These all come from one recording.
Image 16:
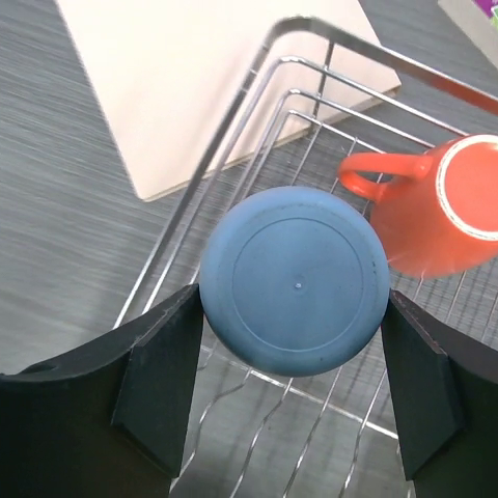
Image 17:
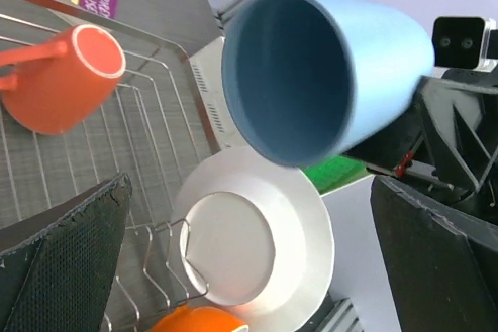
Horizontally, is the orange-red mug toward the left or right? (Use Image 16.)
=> Right
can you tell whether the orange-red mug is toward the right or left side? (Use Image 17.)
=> Left
